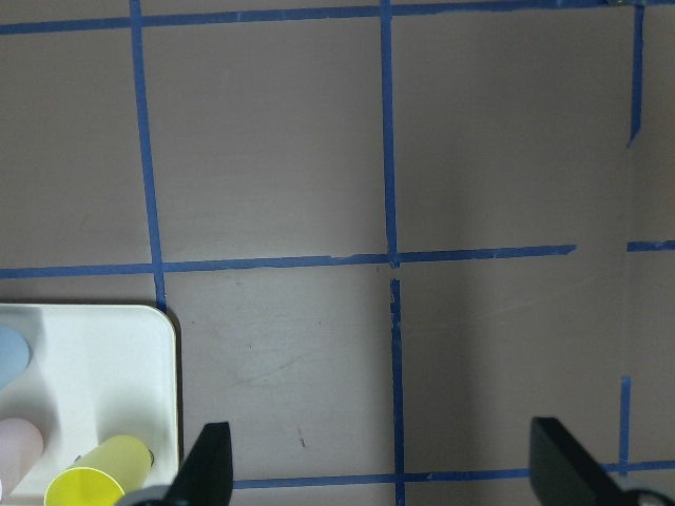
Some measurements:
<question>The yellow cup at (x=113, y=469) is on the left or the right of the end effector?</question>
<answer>left</answer>
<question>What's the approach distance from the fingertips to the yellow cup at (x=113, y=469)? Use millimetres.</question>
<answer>270</answer>
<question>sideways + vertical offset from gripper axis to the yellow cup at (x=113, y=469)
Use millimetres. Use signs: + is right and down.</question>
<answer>[-224, 172]</answer>
